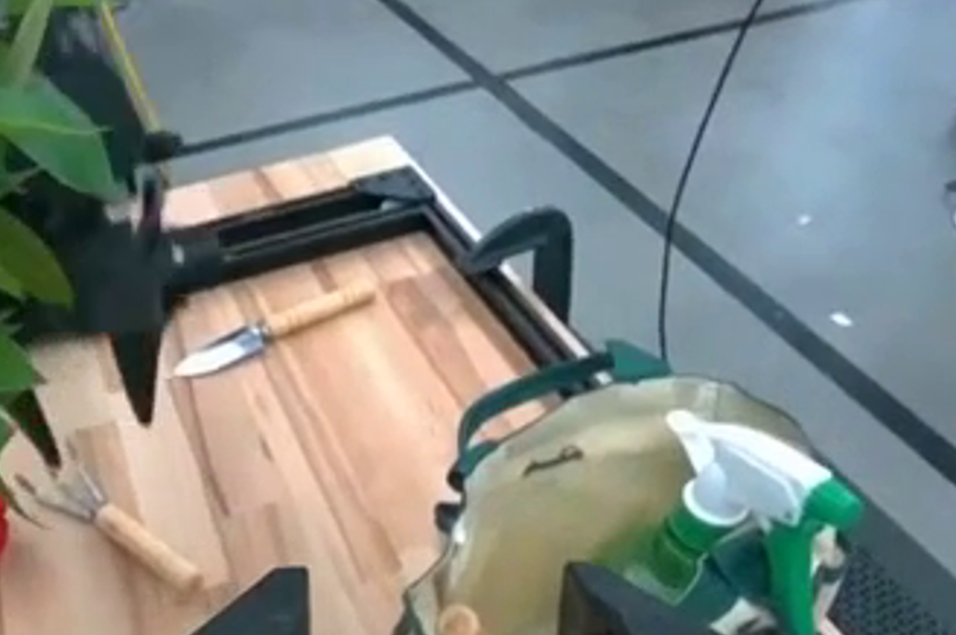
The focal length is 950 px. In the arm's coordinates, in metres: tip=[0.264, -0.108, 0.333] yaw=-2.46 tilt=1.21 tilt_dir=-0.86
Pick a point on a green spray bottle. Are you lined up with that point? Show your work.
Green spray bottle: at (698, 537)
Spot straight below the gripper: below the image
Offset right in the image ~ 0.120 m
Offset up in the image ~ 0.205 m
Image right, in the arm's axes = (cos(yaw), sin(yaw)) = (cos(-2.46), sin(-2.46)) = (-0.777, -0.630)
Image up, in the arm's axes = (-sin(yaw), cos(yaw)) = (0.630, -0.777)
Move = offset right * image right + offset up * image up = 0.120 * (-0.777, -0.630) + 0.205 * (0.630, -0.777) = (0.036, -0.235) m
New position = tip + move = (0.264, -0.108) + (0.036, -0.235) = (0.300, -0.343) m
Length of the move = sqrt(0.036**2 + (-0.235)**2) = 0.238 m
Lined up (within 0.02 m)? 0.238 >= 0.02, so no
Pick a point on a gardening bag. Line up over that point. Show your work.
Gardening bag: at (523, 543)
Spot straight below the gripper: below the image
Offset right in the image ~ 0.050 m
Offset up in the image ~ 0.228 m
Image right, in the arm's axes = (cos(yaw), sin(yaw)) = (cos(-2.46), sin(-2.46)) = (-0.777, -0.630)
Image up, in the arm's axes = (-sin(yaw), cos(yaw)) = (0.630, -0.777)
Move = offset right * image right + offset up * image up = 0.050 * (-0.777, -0.630) + 0.228 * (0.630, -0.777) = (0.105, -0.209) m
New position = tip + move = (0.264, -0.108) + (0.105, -0.209) = (0.369, -0.317) m
Length of the move = sqrt(0.105**2 + (-0.209)**2) = 0.234 m
Lined up before the move (within 0.02 m)? 0.234 >= 0.02, so no
